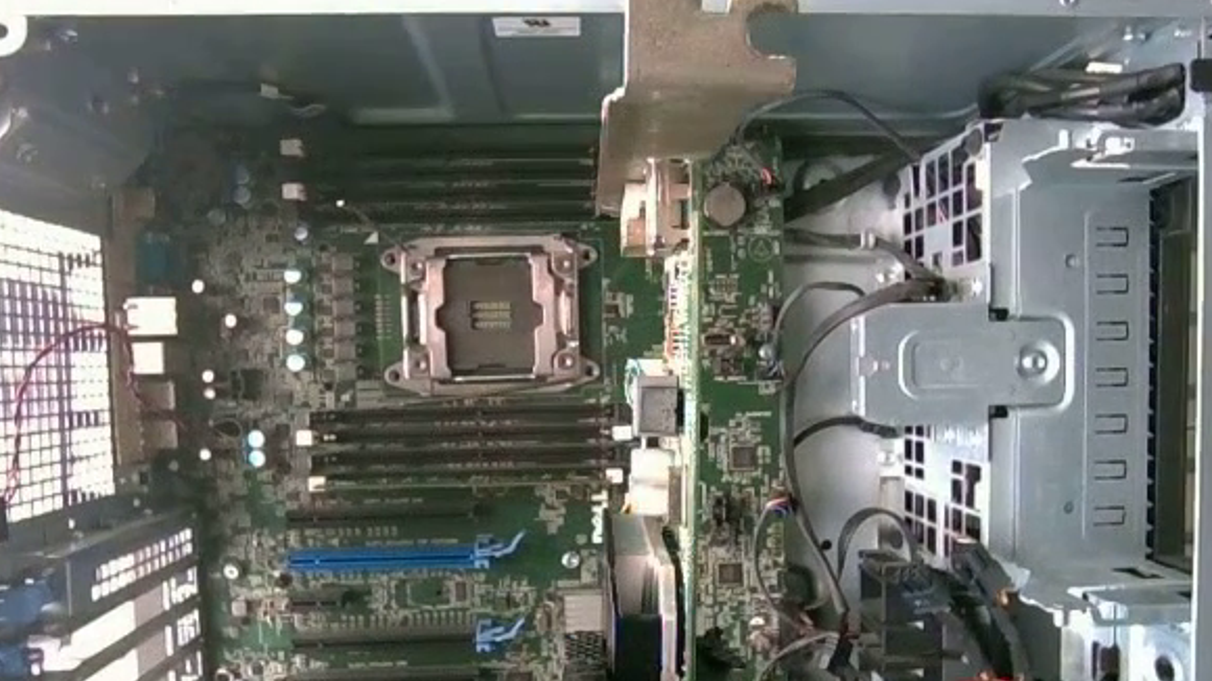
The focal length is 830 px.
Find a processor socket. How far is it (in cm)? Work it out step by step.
Pixel: (490, 306)
Edges: (402, 317), (577, 311)
Size in the image = sqrt((577 - 402)^2 + (317 - 311)^2) = 175 px
Physical size ≈ 8.4 cm
Distance = focal length * physical size / size in the image = 830 * 8.4 / 175 = 39.8 cm
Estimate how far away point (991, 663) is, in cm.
33.3
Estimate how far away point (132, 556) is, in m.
0.332
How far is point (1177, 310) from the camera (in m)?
0.329
